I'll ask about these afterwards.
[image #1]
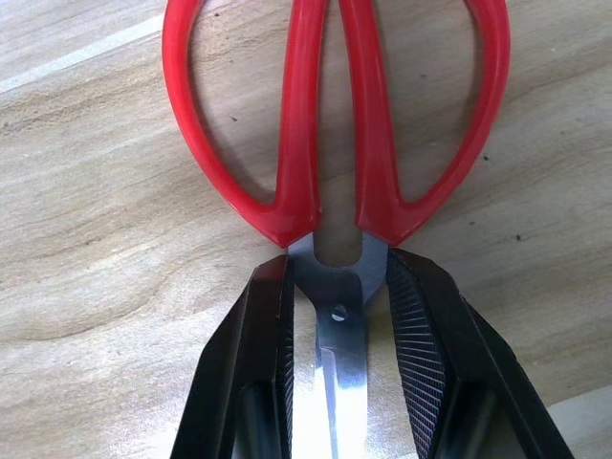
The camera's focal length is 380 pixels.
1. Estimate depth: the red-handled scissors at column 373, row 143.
~3.9 in.
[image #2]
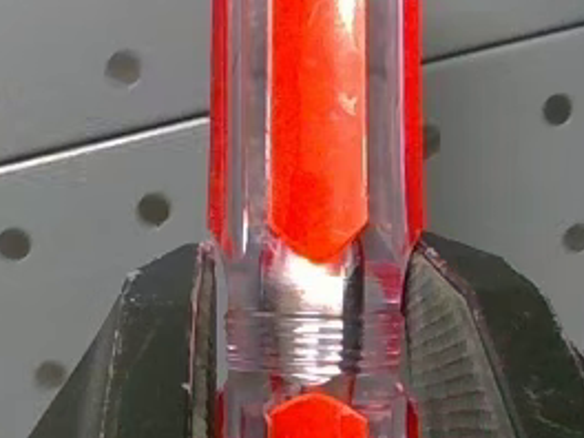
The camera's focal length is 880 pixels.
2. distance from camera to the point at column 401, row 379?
~4.0 in.
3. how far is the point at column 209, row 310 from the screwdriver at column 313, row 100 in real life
~1.0 in.
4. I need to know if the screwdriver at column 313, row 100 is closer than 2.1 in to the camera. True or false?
False.
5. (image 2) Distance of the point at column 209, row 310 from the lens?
~3.5 in.
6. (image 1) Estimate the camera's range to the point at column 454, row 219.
~3.9 in.
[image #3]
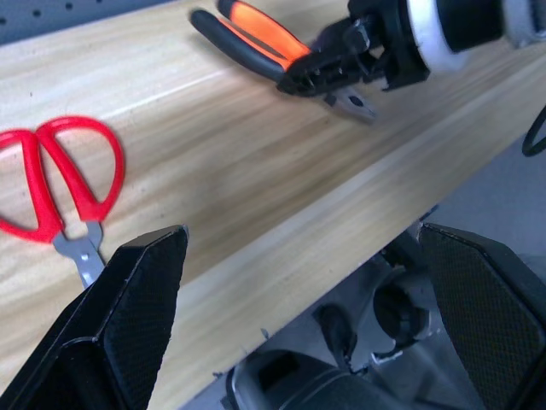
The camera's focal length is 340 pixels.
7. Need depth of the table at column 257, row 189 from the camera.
~9.3 in.
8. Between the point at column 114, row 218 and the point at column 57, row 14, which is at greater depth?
The point at column 57, row 14.
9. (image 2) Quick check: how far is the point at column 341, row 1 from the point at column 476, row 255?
~1.2 in.
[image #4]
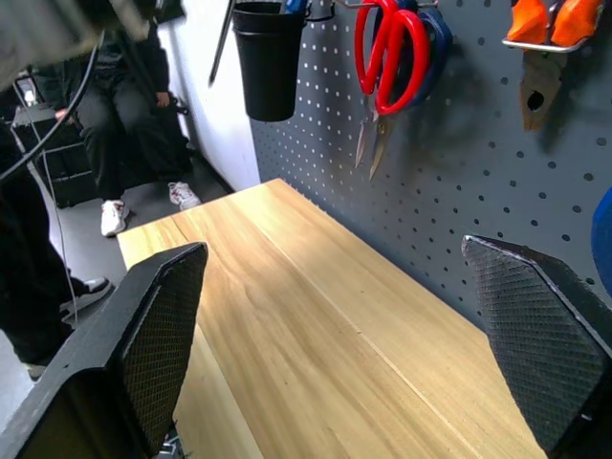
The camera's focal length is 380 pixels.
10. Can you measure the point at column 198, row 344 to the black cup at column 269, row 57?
~12.4 in.
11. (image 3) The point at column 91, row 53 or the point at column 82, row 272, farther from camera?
The point at column 91, row 53.
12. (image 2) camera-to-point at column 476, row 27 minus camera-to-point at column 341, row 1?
~2.8 in.
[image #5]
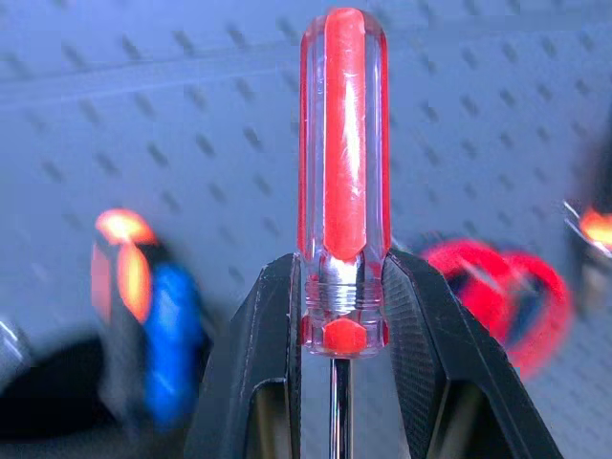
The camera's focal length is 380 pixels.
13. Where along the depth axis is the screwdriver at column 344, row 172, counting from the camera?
~3.8 in.
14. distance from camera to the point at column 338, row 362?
~4.0 in.
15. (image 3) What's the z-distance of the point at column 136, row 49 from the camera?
~10.9 in.
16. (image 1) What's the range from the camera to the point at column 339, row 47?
~4.1 in.
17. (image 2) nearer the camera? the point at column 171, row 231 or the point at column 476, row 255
The point at column 476, row 255.
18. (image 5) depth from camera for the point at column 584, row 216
~9.6 in.
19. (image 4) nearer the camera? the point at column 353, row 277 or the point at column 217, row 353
The point at column 217, row 353.
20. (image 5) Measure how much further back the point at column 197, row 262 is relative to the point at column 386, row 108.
~4.6 in.
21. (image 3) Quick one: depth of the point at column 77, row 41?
~10.6 in.
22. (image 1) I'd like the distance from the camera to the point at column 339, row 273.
~4.0 in.
